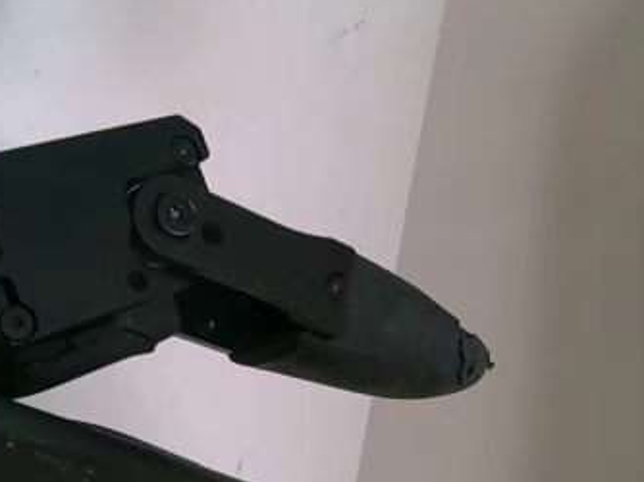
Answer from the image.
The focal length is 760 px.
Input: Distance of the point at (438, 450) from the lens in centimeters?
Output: 68.1 cm
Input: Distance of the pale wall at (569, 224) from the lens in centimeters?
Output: 76.1 cm
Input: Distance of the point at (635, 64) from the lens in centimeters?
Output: 82.7 cm
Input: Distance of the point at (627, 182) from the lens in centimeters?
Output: 76.9 cm
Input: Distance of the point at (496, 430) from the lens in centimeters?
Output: 68.1 cm
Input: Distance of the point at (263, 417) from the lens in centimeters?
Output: 46.9 cm
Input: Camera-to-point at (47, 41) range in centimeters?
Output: 29.1 cm
